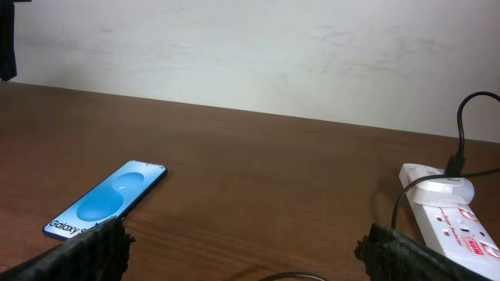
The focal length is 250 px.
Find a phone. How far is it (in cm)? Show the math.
Location: (117, 194)
Edges: (61, 239), (156, 165)
Span in the image = sqrt((156 - 61)^2 + (239 - 165)^2) = 120 px
Physical span ≈ 15.6 cm
Distance from the camera = focal length * physical span / span in the image = 250 * 15.6 / 120 = 32.5 cm
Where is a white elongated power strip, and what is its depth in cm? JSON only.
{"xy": [455, 235], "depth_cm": 28.0}
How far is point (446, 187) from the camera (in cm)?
30.9
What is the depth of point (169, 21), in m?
0.592
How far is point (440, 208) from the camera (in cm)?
31.4
